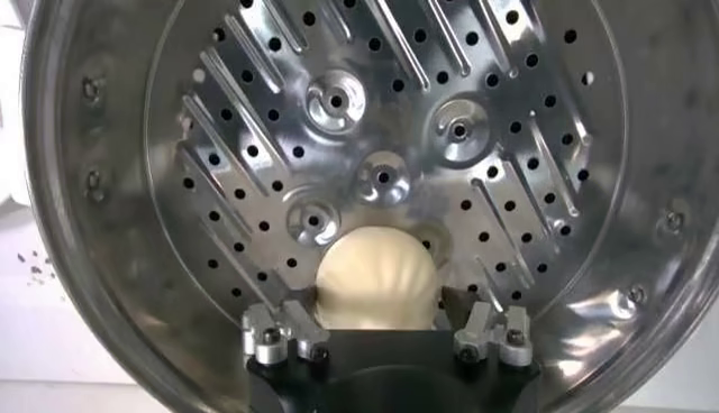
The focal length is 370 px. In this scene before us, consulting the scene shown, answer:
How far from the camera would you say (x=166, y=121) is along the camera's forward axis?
21.1 cm

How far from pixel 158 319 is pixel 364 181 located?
0.137 meters

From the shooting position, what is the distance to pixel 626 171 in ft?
0.679

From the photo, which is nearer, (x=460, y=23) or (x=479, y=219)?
(x=460, y=23)

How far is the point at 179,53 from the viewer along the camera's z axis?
0.198 m

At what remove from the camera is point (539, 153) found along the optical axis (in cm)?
21.3

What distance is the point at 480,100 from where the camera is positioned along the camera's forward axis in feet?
0.675

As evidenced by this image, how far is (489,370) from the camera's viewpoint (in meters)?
0.143

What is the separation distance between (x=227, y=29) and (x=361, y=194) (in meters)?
0.117

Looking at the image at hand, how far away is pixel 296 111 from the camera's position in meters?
0.211

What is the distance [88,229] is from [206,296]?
0.089 m

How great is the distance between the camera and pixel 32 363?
0.449m

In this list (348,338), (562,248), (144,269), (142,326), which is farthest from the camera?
(562,248)

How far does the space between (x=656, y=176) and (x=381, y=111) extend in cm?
14.8

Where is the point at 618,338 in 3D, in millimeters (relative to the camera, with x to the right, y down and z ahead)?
(128, 66, 184)

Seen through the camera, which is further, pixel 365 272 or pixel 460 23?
pixel 365 272

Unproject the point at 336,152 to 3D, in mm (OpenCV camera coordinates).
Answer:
(-16, -33, 217)

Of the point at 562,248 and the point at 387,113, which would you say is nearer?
the point at 387,113

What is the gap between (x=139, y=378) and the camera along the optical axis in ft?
0.587

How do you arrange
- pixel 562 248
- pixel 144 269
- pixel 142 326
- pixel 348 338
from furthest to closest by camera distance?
pixel 562 248 > pixel 144 269 > pixel 142 326 > pixel 348 338

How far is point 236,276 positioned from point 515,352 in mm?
175

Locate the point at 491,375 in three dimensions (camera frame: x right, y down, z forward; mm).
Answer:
(49, 64, 141)

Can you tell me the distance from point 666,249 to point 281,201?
208 mm
